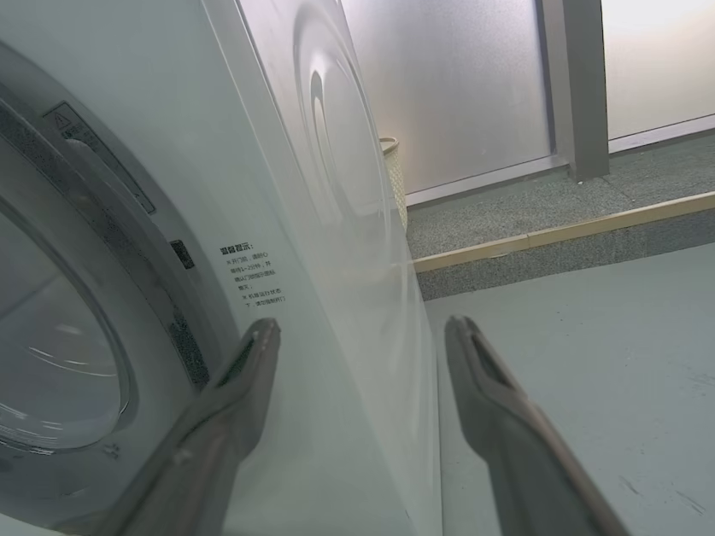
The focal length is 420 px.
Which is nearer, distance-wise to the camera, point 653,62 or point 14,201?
point 14,201

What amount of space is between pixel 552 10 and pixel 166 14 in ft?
3.531

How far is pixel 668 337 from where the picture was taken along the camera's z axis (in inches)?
28.56

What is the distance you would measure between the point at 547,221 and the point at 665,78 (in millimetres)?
525

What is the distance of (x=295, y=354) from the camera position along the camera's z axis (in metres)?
0.316

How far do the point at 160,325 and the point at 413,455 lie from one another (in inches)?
12.20

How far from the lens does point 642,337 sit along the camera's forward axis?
29.27 inches

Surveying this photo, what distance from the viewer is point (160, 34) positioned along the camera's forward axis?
221 millimetres

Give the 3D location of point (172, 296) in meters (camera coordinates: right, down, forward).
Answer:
(-0.110, 0.017, 0.250)

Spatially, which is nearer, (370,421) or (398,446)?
(370,421)

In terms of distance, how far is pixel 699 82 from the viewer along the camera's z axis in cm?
105.7

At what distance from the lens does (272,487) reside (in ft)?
1.318

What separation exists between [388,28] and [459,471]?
1072 millimetres

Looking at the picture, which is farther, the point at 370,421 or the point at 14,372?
the point at 14,372

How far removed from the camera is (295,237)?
272 millimetres

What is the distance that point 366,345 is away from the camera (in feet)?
1.209

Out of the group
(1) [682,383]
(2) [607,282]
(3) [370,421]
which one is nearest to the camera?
(3) [370,421]

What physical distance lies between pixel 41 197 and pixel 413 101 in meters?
1.120

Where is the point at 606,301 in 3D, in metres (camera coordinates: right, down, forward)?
(0.508, 0.069, 0.856)

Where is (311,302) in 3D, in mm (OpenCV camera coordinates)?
(-32, 24, 293)

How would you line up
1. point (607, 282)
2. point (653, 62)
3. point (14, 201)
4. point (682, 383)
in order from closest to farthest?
1. point (14, 201)
2. point (682, 383)
3. point (607, 282)
4. point (653, 62)

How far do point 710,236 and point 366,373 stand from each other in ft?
3.092

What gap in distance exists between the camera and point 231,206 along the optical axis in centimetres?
26.5
